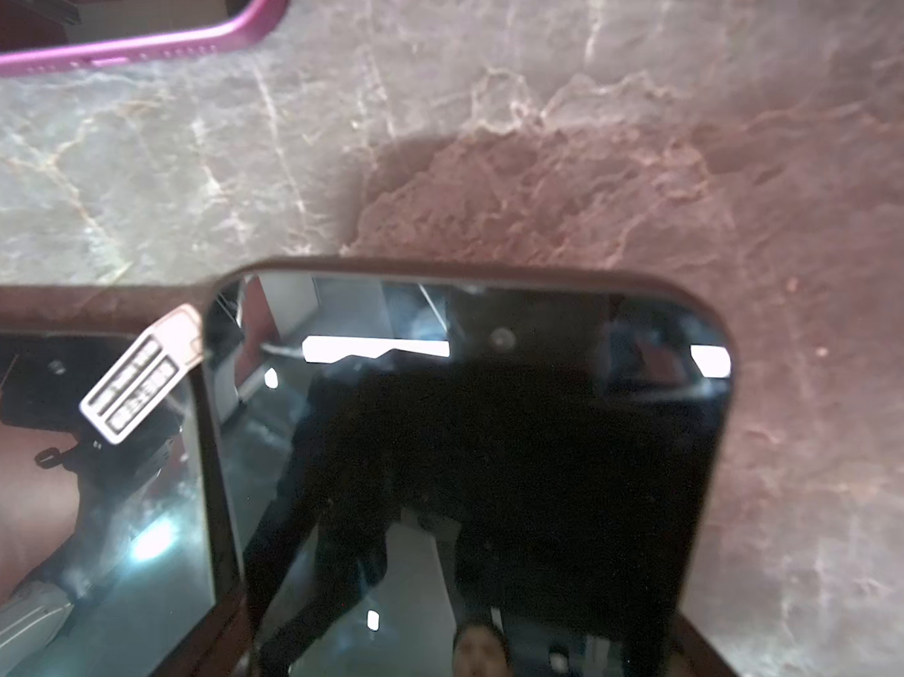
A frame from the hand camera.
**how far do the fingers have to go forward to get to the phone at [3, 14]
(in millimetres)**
35 millimetres.

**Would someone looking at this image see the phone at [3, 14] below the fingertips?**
No.

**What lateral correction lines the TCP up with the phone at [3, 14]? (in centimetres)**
Left 7.7 centimetres.

